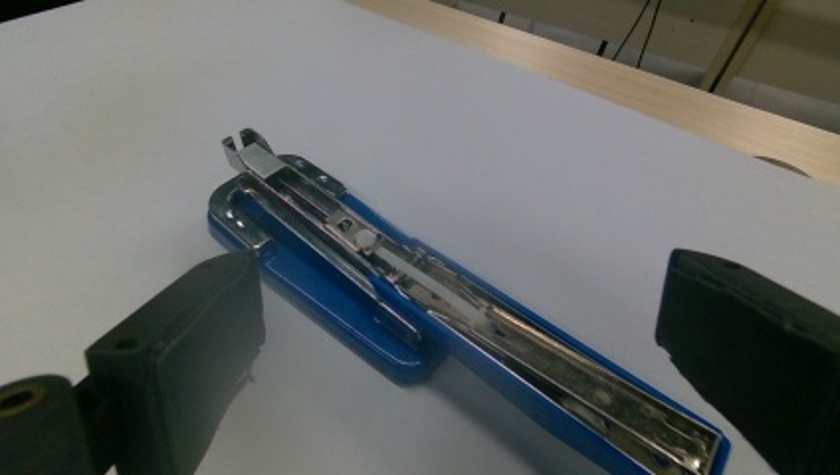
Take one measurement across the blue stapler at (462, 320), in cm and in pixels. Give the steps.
True size ≈ 4.4 cm
Opposite edges: (423, 381), (487, 283)
Size in the image = √((487 − 423)² + (381 − 283)²) = 117 px
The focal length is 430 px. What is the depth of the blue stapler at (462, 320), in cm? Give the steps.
Depth = focal length × true size / size in the image = 430 × 4.4 / 117 = 16.2 cm
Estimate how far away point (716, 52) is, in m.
1.129
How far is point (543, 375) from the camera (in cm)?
12.6
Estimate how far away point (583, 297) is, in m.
0.184
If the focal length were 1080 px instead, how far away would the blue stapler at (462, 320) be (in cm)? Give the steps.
Depth = focal length × true size / size in the image = 1080 × 4.4 / 117 = 40.6 cm
